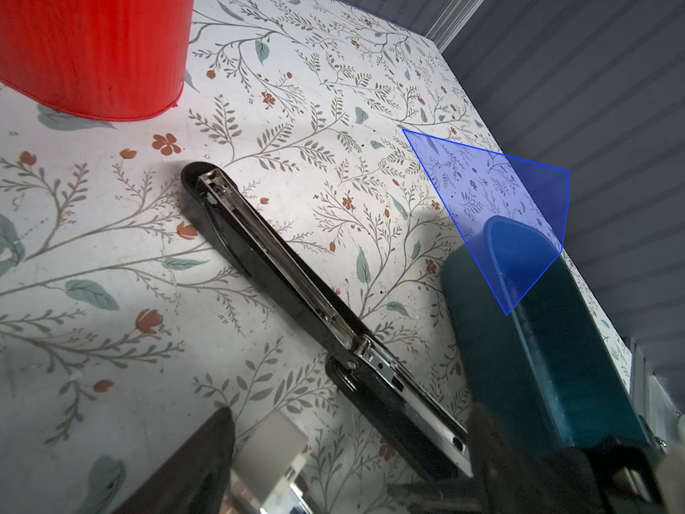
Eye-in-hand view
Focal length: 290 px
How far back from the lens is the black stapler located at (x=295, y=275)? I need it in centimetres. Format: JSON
{"estimate_cm": 17.2}
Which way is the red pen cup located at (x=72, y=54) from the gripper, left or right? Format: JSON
{"estimate": "left"}
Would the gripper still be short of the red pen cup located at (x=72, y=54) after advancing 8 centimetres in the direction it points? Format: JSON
{"estimate": true}
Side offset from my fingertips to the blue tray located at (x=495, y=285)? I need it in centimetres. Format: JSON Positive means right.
{"right_cm": 11.9}
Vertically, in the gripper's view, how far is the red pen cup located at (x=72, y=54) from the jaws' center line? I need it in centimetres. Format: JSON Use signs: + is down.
{"down_cm": -10.7}
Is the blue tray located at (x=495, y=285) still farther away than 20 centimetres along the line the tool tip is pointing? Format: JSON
{"estimate": false}
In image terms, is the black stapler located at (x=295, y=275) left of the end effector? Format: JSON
{"estimate": true}
